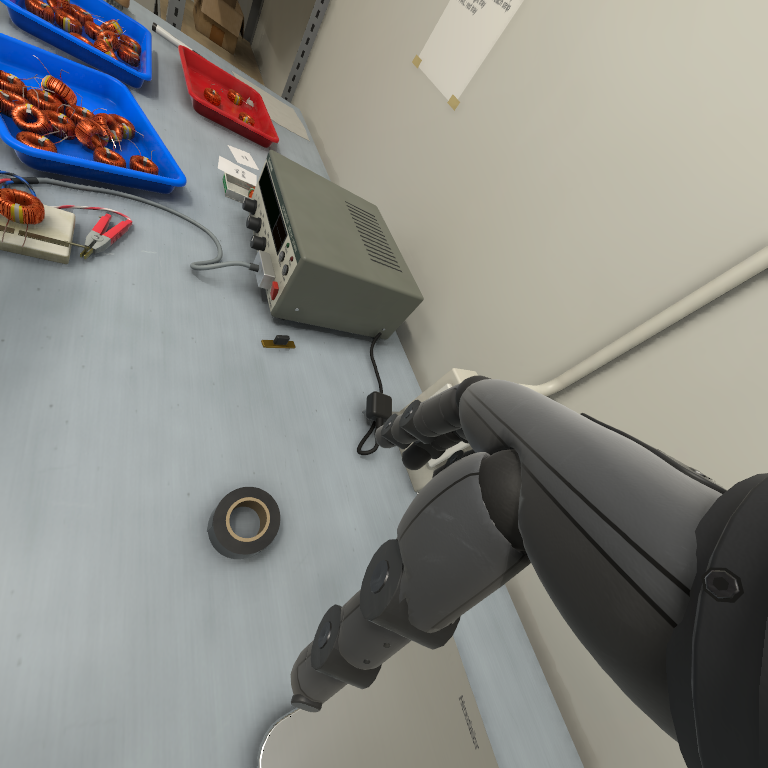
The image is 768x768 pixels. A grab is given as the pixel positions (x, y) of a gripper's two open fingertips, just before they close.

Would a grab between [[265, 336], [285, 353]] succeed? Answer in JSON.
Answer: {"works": false, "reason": "blocked"}

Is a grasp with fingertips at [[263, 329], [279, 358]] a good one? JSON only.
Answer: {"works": false, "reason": "blocked"}

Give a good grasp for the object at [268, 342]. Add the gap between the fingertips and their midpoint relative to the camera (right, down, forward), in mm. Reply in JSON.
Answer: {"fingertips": [[259, 339], [298, 349]], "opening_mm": 58, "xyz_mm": [-152, -57, 484]}

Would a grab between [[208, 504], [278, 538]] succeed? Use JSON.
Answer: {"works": true}

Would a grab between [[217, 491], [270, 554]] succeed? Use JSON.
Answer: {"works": true}

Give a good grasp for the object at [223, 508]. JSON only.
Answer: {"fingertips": [[214, 491], [271, 556]]}

